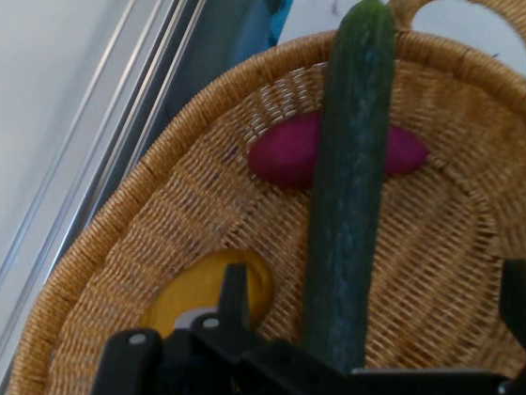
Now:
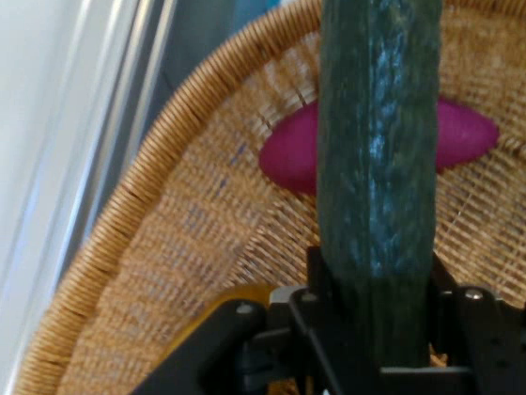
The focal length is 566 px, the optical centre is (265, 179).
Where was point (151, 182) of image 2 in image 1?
[164, 163]
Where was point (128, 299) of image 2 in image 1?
[129, 258]
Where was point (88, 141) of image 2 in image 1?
[101, 145]
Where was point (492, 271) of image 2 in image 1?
[419, 254]
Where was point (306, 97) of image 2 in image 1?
[287, 115]
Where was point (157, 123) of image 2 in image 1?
[175, 118]
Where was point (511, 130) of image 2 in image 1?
[438, 153]
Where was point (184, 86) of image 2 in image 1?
[200, 94]
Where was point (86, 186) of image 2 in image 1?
[94, 182]
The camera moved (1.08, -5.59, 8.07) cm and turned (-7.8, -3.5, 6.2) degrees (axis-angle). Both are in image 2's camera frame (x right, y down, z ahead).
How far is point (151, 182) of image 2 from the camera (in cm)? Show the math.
Match in image 1: (164, 163)
Lens distortion: small
Without the rotation = (164, 163) rotated by (7.8, 3.5, -6.2) degrees = (193, 95)
Disparity in y = 95 - 182 = -87 px
Pixels from centre = 95 - 179 = -84 px
Depth = (focal length * move down - pixels from centre * move ahead) / disparity = (566 * (-5.59) - (-84) * 8.07) / (-87) = (-3163.94 - (-677.88)) / (-87) = -2486.06 / (-87) = 28.6 cm
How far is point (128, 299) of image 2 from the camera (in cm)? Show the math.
Match in image 1: (129, 258)
Lens distortion: small
Without the rotation = (129, 258) rotated by (7.8, 3.5, -6.2) degrees = (171, 192)
Disparity in y = 192 - 299 = -107 px
Pixels from centre = 192 - 179 = 13 px
Depth = (focal length * move down - pixels from centre * move ahead) / disparity = (566 * (-5.59) - 13 * 8.07) / (-107) = (-3163.94 - 104.91) / (-107) = -3268.85 / (-107) = 30.6 cm
